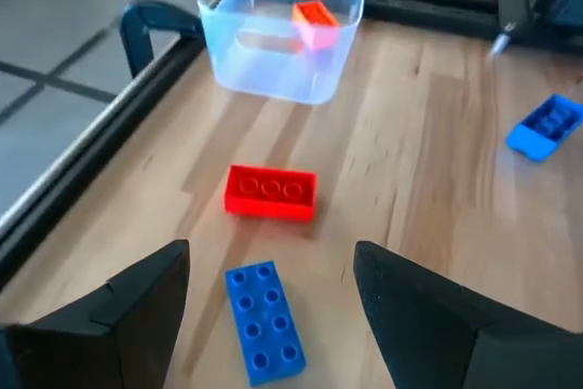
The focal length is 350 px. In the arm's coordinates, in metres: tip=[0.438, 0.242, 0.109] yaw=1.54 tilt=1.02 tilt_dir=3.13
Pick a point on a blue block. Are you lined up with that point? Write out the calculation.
Blue block: pixel (269, 338)
Where the gripper would land if lowered vertically: (271, 348)
Error right in the image ≈ -0.001 m
Error up in the image ≈ 0.005 m
Image right, in the arm's axes = (cos(yaw), sin(yaw)) = (cos(1.54), sin(1.54)) = (0.031, 1.000)
Image up, in the arm's axes = (-sin(yaw), cos(yaw)) = (-1.000, 0.031)
Move = error right × image right + error up × image up = -0.001 × (0.031, 1.000) + 0.005 × (-1.000, 0.031) = (-0.005, -0.001) m
Goal = tip + move = (0.438, 0.242) + (-0.005, -0.001) = (0.433, 0.241) m
Length of the move = √((-0.005)² + (-0.001)²) = 0.005 m
Lined up (within 0.02 m)? 0.005 < 0.02, so yes
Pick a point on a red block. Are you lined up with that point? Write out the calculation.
Red block: pixel (267, 192)
Where the gripper would land if lowered vertically: (271, 348)
Error right in the image ≈ 0.000 m
Error up in the image ≈ 0.104 m
Image right, in the arm's axes = (cos(yaw), sin(yaw)) = (cos(1.54), sin(1.54)) = (0.031, 1.000)
Image up, in the arm's axes = (-sin(yaw), cos(yaw)) = (-1.000, 0.031)
Move = error right × image right + error up × image up = 0.000 × (0.031, 1.000) + 0.104 × (-1.000, 0.031) = (-0.104, 0.003) m
Goal = tip + move = (0.438, 0.242) + (-0.104, 0.003) = (0.334, 0.245) m
Length of the move = √((-0.104)² + 0.003²) = 0.104 m
Lined up (within 0.02 m)? 0.104 ≥ 0.02, so no
